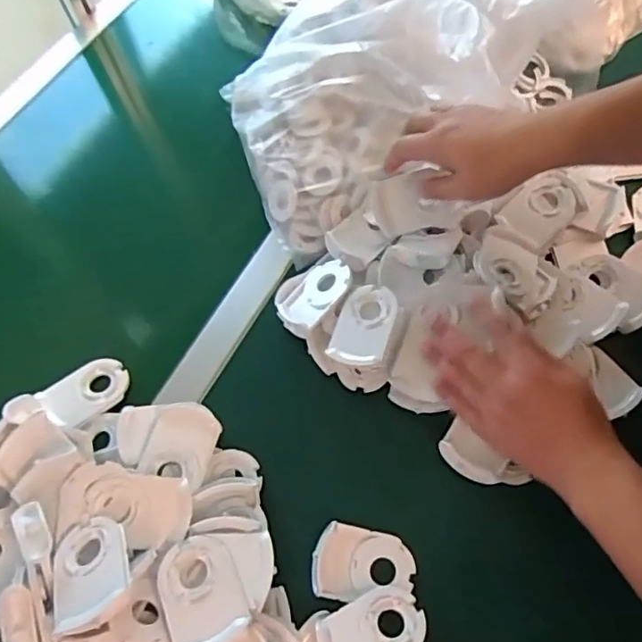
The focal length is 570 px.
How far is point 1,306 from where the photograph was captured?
1.326 m

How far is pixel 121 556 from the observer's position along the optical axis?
43.9 cm

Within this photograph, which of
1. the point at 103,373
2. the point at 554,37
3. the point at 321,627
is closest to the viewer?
the point at 321,627

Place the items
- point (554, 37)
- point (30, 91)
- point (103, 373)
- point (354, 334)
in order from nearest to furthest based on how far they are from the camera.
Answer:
1. point (354, 334)
2. point (103, 373)
3. point (554, 37)
4. point (30, 91)

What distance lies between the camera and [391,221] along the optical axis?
0.578m

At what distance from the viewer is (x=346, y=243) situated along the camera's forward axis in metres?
0.601

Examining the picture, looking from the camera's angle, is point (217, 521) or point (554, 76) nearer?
point (217, 521)

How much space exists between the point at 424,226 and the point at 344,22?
25.9cm

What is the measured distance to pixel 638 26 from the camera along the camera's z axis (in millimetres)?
737

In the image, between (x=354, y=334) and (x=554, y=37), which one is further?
(x=554, y=37)

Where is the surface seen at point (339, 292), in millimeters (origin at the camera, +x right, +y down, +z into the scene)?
(19, -28, 557)

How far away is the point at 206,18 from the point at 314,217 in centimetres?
67.5

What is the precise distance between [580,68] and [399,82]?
0.879 feet

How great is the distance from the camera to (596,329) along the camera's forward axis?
525 millimetres

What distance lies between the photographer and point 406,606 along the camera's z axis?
45.2 centimetres

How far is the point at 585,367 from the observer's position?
52.1cm

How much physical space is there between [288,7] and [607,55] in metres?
0.425

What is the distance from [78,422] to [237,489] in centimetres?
17.4

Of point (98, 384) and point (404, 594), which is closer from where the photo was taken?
point (404, 594)

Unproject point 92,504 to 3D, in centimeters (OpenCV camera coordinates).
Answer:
(-18.4, 14.8, 47.7)

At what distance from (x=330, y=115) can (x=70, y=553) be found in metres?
0.507

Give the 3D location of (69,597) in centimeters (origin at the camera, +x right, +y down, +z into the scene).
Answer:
(-18.0, 19.9, 42.3)

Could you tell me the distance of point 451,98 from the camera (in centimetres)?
58.5
